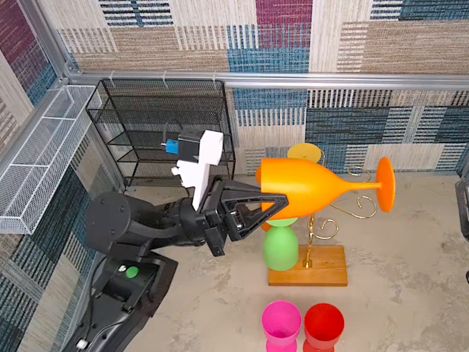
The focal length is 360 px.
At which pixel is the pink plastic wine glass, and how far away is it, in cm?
(281, 320), 81.6 cm
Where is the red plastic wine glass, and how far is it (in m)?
(324, 322), 0.780 m
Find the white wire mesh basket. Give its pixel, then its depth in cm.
(16, 204), 71.3 cm
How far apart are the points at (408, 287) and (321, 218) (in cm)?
32.7
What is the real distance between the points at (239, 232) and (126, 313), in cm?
16.6
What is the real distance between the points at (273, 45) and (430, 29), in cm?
39.4
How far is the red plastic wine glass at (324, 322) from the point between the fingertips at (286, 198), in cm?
42.7
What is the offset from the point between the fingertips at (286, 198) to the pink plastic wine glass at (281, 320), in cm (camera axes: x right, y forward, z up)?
-0.4, 36.6, -26.3
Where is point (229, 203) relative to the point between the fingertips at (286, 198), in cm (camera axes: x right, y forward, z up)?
-6.9, -1.9, -0.6
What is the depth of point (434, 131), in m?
1.153
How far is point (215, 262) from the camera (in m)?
1.026
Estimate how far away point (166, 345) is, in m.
0.876
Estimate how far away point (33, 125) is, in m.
0.804
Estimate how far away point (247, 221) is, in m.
0.467
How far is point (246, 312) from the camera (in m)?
0.931
